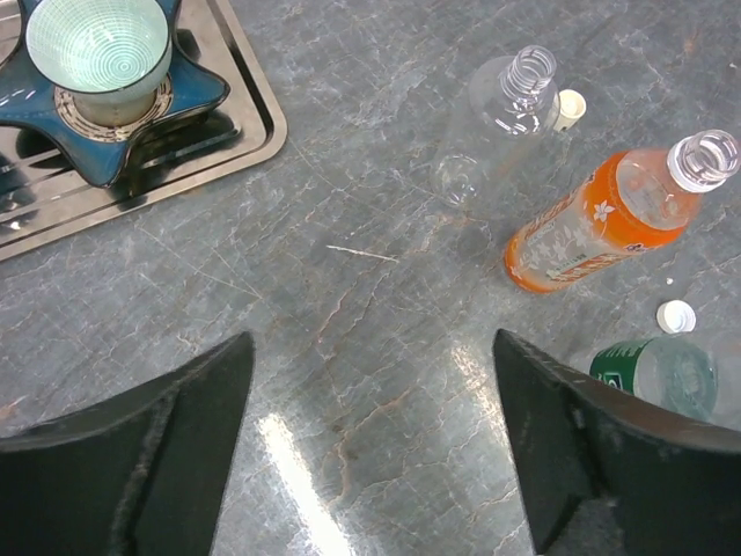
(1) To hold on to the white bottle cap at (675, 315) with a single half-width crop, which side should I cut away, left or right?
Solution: left
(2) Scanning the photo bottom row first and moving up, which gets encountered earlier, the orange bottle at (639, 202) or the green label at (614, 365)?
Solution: the green label
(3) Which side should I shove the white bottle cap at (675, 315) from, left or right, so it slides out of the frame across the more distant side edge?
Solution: right
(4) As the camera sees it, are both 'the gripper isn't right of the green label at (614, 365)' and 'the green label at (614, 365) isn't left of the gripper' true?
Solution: yes
